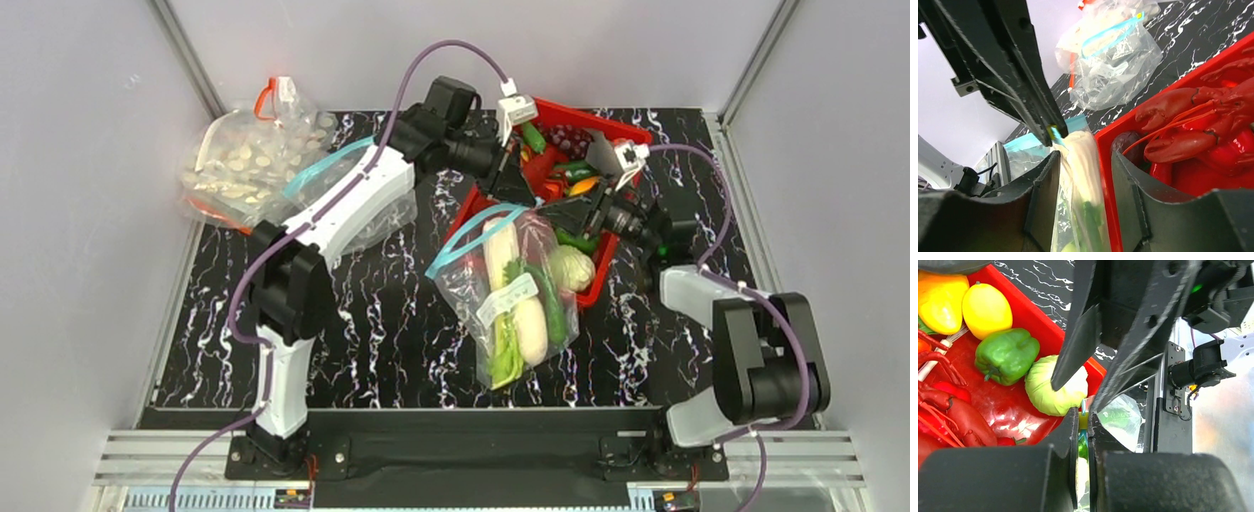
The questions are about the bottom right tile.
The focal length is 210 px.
the red basket seen at (1040, 319) ↔ the green pepper seen at (1004, 354) distance (mm): 80
measured depth of the red basket seen at (1040, 319) (mm): 315
the green pepper seen at (1004, 354) vs the spot at pixel (1150, 317) farther: green pepper seen at (1004, 354)
